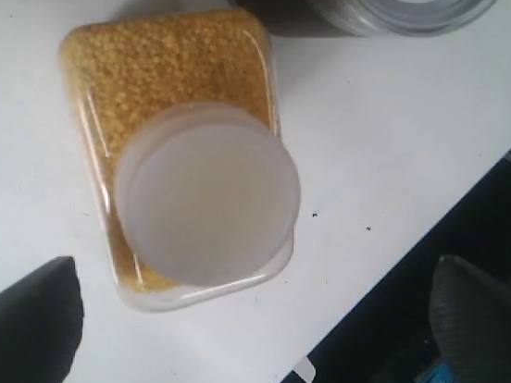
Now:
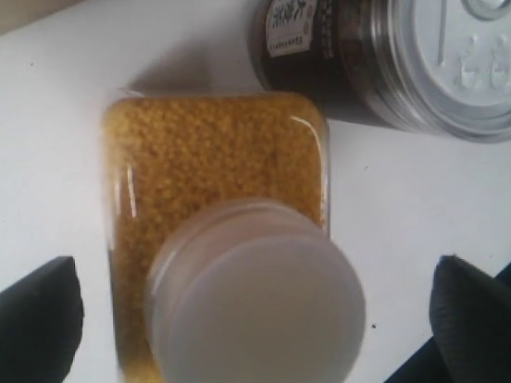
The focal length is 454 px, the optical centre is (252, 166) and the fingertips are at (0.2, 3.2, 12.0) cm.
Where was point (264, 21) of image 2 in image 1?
out of view
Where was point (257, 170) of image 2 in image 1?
[206, 80]
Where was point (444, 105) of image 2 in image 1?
[388, 6]
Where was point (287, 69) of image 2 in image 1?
out of view
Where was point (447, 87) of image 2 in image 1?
out of view
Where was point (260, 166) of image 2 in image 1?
[208, 76]
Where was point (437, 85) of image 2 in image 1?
out of view
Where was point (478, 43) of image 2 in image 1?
out of view
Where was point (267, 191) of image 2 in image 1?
[217, 97]
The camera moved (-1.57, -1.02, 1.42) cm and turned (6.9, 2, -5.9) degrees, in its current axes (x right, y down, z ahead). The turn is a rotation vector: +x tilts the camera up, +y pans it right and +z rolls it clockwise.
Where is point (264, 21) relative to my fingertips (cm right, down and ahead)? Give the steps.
Match in image 1: out of view, so can't triangulate
Depth ~ 21.2 cm
Right of the camera = (x - centre x) * depth / focal length = (264 - 252) * 21.2 / 454 = 0.6 cm
Down from the camera = (y - centre y) * depth / focal length = (21 - 166) * 21.2 / 454 = -6.8 cm
Offset = (right, down, depth) - fingertips = (0.6, -6.8, 21.2) - (0.2, 3.2, 12.0) = (0.4, -10.0, 9.2) cm
Would closing now pinch that exact spot? no
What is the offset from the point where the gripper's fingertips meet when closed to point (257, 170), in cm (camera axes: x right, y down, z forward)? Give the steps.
Match in image 1: (206, 80)
Lens distortion: small
With the camera's turn undone = (206, 80) rotated by (-6.9, -2, 5.9) degrees = (197, 130)
Shift in x = 197 - 257 = -60 px
Pixels from centre = 197 - 252 = -55 px
Depth = (focal length * move right - pixels from centre * move ahead) / shift = (454 * (-1.57) - (-55) * 1.42) / (-60) = (-712.78 - (-78.1)) / (-60) = -634.68 / (-60) = 10.6 cm
Right of the camera = (x - centre x) * depth / focal length = (257 - 252) * 10.6 / 454 = 0.1 cm
Down from the camera = (y - centre y) * depth / focal length = (170 - 166) * 10.6 / 454 = 0.1 cm
Offset = (right, down, depth) - fingertips = (0.1, 0.1, 10.6) - (0.2, 3.2, 12.0) = (-0.1, -3.1, -1.4) cm
Would closing now pinch that exact spot? no
